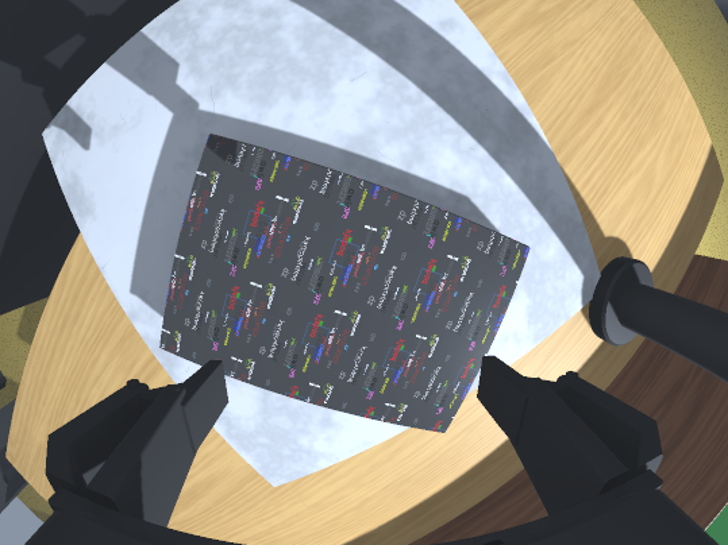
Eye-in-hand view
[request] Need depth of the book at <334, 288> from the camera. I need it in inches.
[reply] 8.0
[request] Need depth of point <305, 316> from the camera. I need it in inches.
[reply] 8.1
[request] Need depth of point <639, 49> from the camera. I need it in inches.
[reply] 8.6
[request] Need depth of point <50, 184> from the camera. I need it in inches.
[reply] 15.9
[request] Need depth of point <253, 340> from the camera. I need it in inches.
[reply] 8.1
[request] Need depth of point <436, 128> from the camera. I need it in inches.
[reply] 8.7
